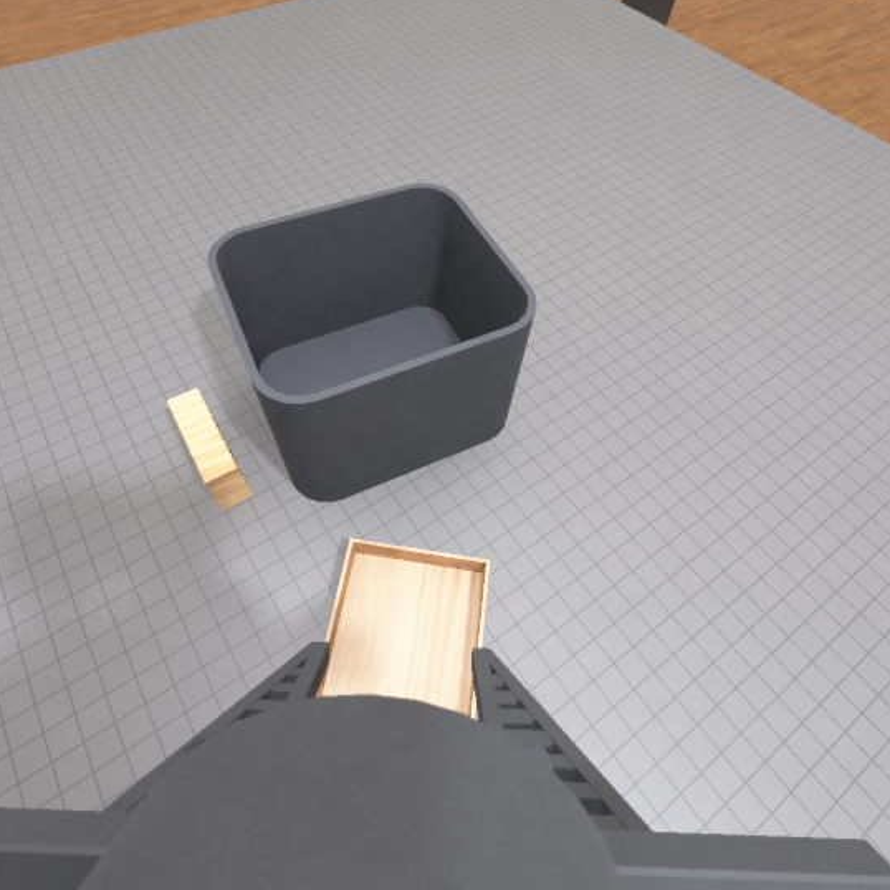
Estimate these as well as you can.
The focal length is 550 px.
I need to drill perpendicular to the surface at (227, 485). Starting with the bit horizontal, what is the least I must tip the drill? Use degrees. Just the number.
0
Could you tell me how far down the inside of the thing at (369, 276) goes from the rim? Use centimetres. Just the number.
8.8
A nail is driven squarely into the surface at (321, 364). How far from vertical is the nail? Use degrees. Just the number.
0
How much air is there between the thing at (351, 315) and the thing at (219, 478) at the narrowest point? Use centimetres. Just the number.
2.1
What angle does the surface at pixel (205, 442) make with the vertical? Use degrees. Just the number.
90
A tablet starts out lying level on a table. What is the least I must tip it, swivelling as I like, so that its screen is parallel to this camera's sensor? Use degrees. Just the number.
31
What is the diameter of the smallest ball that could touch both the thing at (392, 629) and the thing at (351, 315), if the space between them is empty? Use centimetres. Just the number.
2.9
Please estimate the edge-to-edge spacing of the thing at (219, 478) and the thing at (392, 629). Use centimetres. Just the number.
6.2
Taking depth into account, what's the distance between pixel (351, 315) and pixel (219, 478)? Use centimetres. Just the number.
13.7
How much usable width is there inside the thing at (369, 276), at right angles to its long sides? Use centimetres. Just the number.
10.7
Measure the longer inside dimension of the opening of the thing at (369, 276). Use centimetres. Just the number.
12.4
